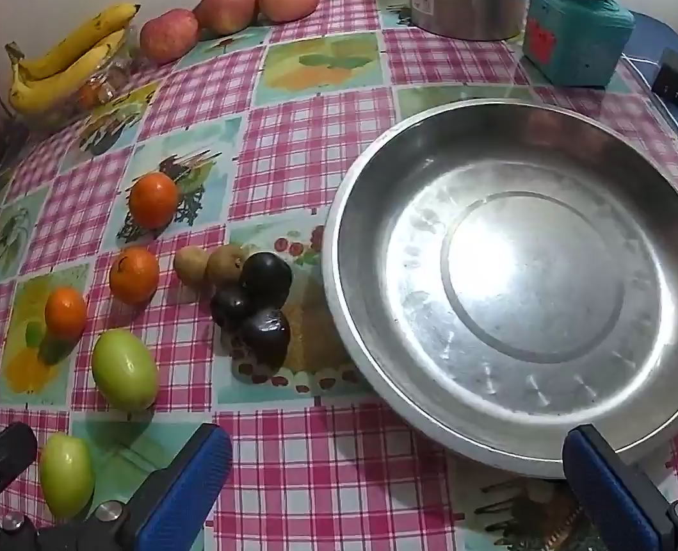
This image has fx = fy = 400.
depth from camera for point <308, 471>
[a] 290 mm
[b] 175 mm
[b]
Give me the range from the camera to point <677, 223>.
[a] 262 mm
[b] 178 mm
[b]
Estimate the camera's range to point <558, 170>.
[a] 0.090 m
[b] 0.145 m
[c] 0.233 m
[c]
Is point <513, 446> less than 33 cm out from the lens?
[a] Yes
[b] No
[a]
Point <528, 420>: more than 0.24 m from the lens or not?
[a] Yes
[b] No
[b]
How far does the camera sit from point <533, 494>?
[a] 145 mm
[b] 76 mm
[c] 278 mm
[a]
